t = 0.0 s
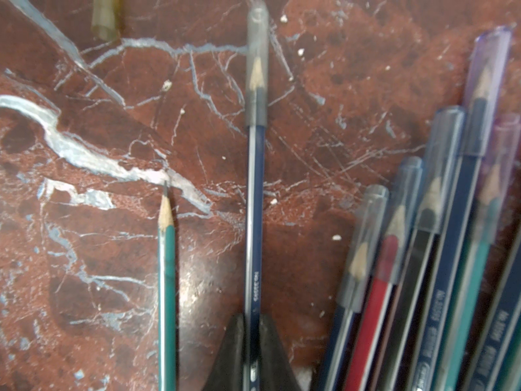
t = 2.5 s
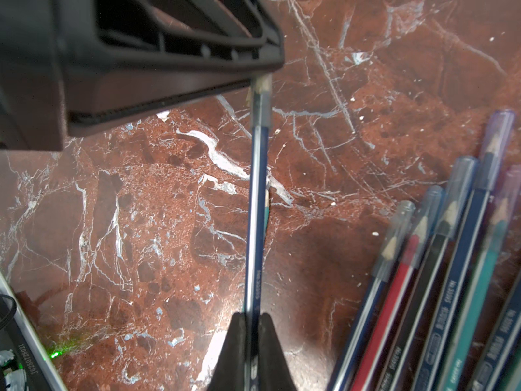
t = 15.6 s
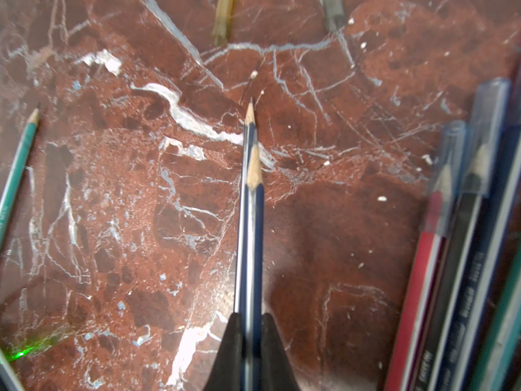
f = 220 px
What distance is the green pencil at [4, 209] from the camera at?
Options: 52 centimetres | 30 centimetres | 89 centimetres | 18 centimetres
18 centimetres
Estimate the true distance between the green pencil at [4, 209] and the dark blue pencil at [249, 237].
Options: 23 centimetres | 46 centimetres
23 centimetres
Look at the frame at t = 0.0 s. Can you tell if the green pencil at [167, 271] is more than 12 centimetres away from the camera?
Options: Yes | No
No
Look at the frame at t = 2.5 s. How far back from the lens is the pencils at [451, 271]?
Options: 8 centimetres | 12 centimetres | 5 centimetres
12 centimetres
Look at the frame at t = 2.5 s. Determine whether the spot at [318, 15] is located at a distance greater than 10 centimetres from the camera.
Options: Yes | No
Yes
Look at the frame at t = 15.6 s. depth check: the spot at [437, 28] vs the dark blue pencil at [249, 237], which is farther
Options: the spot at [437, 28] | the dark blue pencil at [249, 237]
the spot at [437, 28]
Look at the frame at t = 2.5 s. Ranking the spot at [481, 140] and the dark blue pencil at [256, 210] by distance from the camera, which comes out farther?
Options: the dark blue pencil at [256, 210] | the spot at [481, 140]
the spot at [481, 140]
